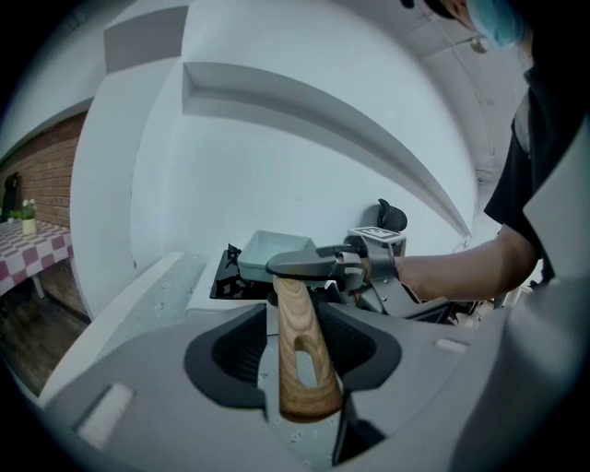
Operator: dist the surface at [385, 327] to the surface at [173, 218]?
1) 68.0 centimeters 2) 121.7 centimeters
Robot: 1) 68.0 centimeters
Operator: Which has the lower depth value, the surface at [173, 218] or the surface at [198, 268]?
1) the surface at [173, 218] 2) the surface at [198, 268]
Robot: 2) the surface at [198, 268]
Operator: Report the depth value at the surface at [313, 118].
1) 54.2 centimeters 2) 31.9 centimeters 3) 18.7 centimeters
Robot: 1) 54.2 centimeters
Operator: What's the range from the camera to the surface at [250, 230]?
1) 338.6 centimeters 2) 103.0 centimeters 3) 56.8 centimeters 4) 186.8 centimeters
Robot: 3) 56.8 centimeters
